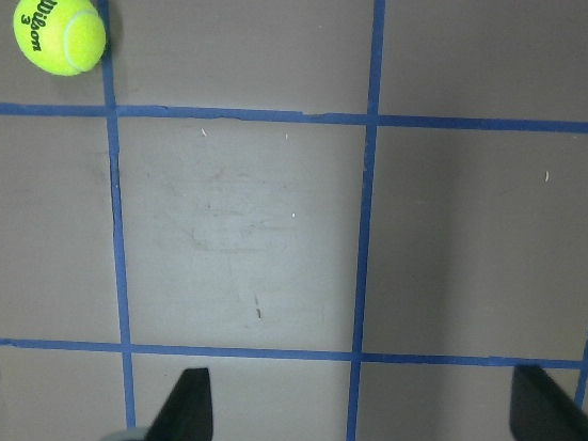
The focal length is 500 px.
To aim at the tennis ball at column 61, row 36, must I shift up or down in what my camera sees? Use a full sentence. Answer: Aiming the end effector at the tennis ball at column 61, row 36 requires, in the camera image, a move up.
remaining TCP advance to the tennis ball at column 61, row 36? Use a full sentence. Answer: For the fingertips to be even with the tennis ball at column 61, row 36, the arm must advance 251 millimetres.
